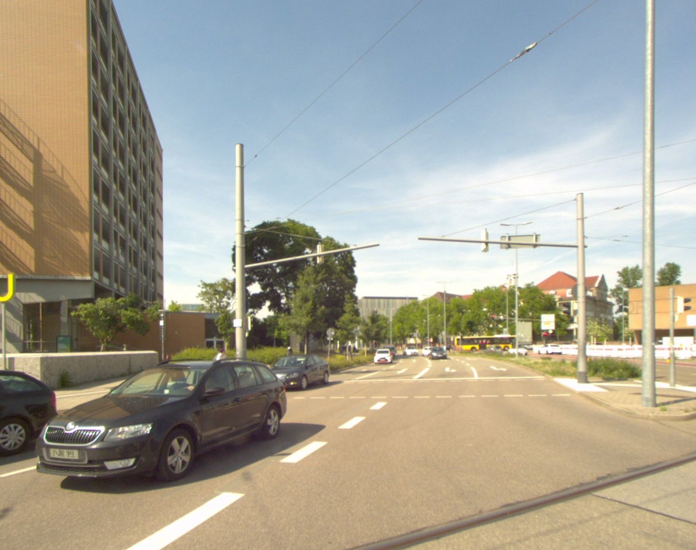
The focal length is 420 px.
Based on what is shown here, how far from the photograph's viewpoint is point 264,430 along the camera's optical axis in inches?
277

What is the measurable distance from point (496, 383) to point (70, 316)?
37911 mm

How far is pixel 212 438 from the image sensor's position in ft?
17.9

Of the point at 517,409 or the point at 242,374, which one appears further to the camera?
the point at 517,409

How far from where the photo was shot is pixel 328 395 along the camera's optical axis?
15.0 metres

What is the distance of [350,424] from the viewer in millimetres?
10047

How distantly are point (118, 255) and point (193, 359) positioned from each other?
63.9 ft

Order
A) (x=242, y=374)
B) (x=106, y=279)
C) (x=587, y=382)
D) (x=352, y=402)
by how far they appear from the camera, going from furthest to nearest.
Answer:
(x=106, y=279), (x=587, y=382), (x=352, y=402), (x=242, y=374)

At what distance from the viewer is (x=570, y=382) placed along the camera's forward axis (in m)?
19.1

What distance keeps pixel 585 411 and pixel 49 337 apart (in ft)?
142

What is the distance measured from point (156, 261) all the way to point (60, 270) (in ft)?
116

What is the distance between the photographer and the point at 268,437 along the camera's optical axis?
716 cm

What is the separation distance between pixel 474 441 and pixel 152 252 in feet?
223

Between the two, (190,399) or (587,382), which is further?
(587,382)

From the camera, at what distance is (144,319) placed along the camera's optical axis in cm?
3567

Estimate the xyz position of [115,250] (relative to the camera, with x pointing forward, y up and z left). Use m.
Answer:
(43.64, 2.46, 24.34)

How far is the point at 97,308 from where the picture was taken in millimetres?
34492

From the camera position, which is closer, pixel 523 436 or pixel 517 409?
pixel 523 436

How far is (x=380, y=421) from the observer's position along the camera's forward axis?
1045 centimetres

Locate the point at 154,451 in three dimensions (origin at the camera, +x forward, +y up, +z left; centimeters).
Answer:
(435, -195, 217)

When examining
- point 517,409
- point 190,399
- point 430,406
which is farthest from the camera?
point 430,406

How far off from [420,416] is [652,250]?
642cm

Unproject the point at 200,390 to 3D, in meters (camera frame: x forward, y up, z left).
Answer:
(6.16, -1.75, 2.28)
